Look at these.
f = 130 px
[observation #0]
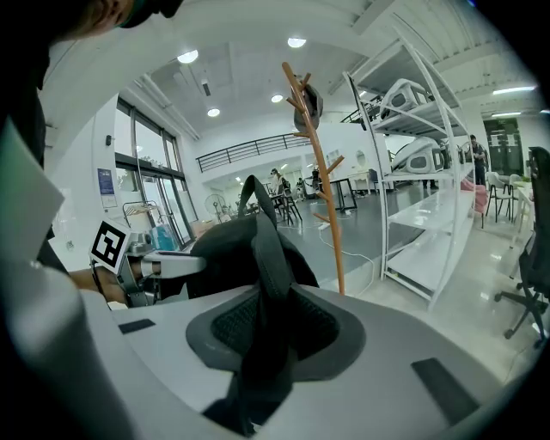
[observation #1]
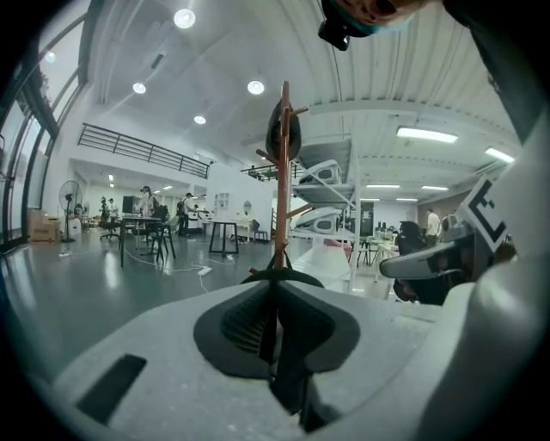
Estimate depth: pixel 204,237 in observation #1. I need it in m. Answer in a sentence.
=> Pixel 204,237 in observation #1 appears at a camera distance of 4.43 metres.
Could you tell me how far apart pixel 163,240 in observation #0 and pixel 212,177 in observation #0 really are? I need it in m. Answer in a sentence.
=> From pixel 163,240 in observation #0 to pixel 212,177 in observation #0 it is 4.98 metres.
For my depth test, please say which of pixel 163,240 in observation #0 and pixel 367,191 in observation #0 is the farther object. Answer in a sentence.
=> Out of pixel 163,240 in observation #0 and pixel 367,191 in observation #0, the one further from the camera is pixel 367,191 in observation #0.
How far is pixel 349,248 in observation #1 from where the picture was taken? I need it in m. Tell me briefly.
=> Pixel 349,248 in observation #1 is at a depth of 2.80 metres.
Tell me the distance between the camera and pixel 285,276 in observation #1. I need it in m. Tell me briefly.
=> The depth of pixel 285,276 in observation #1 is 0.33 metres.
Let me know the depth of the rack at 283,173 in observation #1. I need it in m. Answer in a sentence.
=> The range from the camera to the rack at 283,173 in observation #1 is 0.40 metres.
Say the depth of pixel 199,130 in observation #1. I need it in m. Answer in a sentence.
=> The estimated depth of pixel 199,130 in observation #1 from the camera is 4.80 metres.
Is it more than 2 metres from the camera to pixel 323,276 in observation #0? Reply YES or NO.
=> NO
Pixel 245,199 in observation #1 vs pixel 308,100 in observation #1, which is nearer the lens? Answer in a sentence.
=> Comparing pixel 245,199 in observation #1 with pixel 308,100 in observation #1, the nearer to the camera is pixel 308,100 in observation #1.
